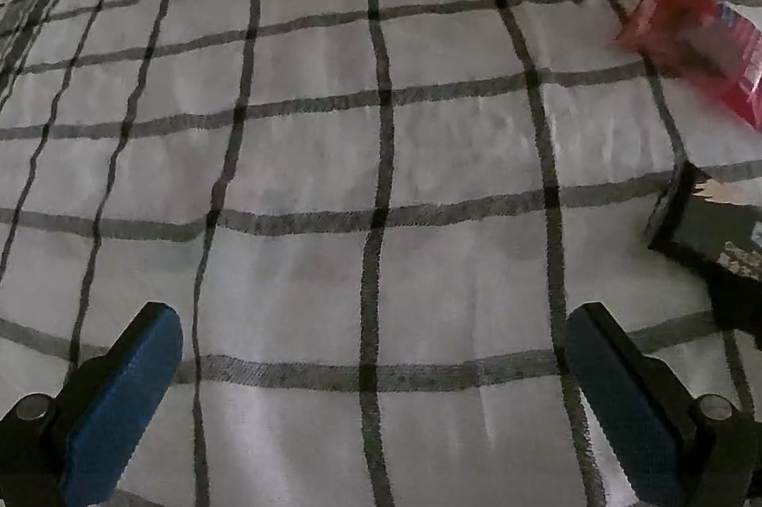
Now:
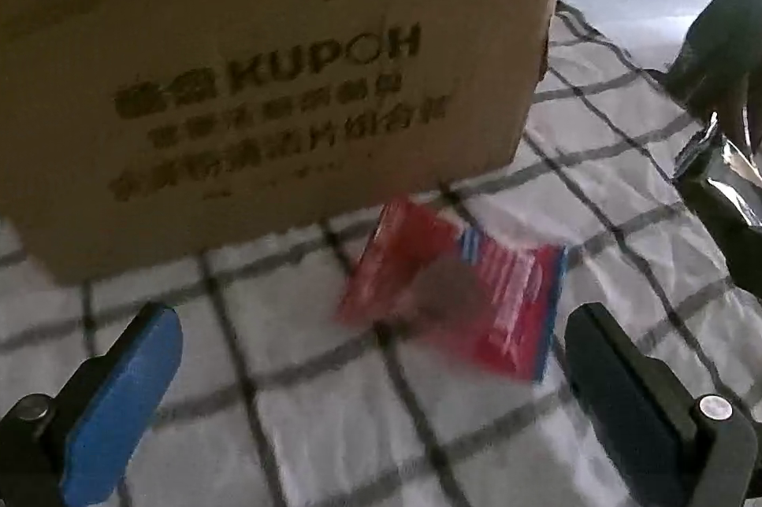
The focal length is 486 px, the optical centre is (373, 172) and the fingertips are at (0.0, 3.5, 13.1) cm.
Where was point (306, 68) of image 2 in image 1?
out of view
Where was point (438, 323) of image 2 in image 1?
[696, 67]
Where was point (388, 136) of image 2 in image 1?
out of view
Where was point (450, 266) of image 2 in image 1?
[710, 25]
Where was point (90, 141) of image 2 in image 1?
out of view
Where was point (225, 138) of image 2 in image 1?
out of view
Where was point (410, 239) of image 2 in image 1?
out of view
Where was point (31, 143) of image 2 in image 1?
out of view
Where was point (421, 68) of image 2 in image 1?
out of view
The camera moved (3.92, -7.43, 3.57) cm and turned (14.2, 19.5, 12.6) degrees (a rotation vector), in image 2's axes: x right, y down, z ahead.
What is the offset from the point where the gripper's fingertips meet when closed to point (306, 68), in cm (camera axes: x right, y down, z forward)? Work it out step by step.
Same point in image 1: out of view, so can't triangulate
Estimated depth ≈ 15.3 cm
Right of the camera ≈ -2.2 cm
Down from the camera ≈ -3.4 cm
Offset = (right, down, depth) - fingertips = (-2.2, -3.4, 15.3) - (0.0, 3.5, 13.1) = (-2.2, -6.9, 2.2) cm
Between the fingers? no
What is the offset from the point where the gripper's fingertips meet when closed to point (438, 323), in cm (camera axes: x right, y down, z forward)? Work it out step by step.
Same point in image 1: (696, 67)
Lens distortion: too large to triangulate
Estimated depth ≈ 17.4 cm
Right of the camera ≈ 2.4 cm
Down from the camera ≈ 5.6 cm
Offset = (right, down, depth) - fingertips = (2.4, 5.6, 17.4) - (0.0, 3.5, 13.1) = (2.4, 2.1, 4.3) cm
Between the fingers? no
